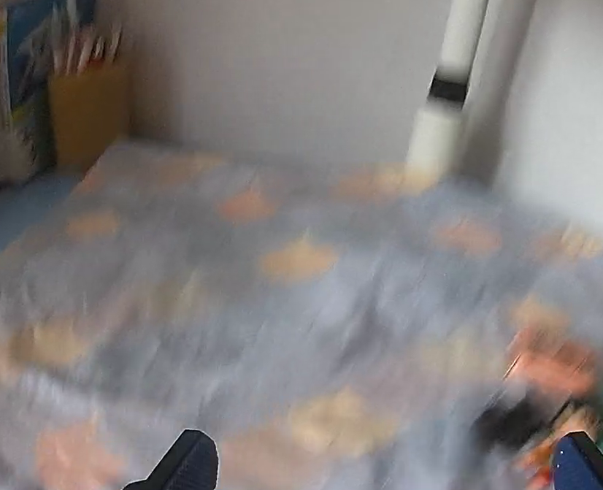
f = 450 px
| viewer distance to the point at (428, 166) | 0.36 m |
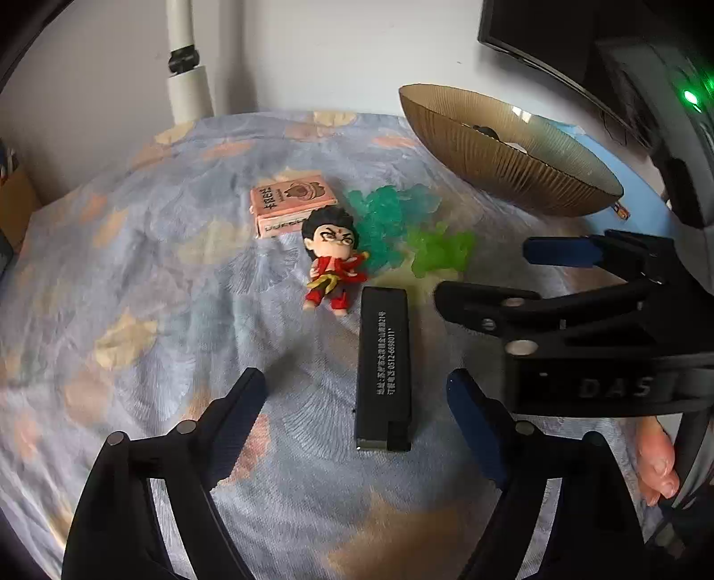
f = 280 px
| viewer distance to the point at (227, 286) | 0.15 m |
